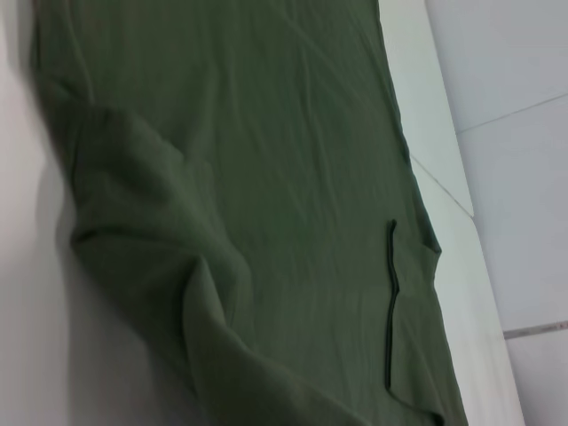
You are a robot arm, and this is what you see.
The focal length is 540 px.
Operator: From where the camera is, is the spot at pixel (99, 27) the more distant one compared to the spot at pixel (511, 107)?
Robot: No
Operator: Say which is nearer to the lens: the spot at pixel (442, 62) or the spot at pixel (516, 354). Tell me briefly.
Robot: The spot at pixel (516, 354) is in front.
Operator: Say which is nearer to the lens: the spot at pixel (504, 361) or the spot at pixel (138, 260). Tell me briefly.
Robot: The spot at pixel (138, 260) is closest.
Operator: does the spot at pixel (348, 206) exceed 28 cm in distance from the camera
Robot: Yes
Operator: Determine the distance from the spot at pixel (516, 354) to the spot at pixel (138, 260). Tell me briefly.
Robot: Estimated: 83.5 cm.
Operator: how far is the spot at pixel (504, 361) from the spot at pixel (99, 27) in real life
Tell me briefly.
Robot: Roughly 80.2 cm.
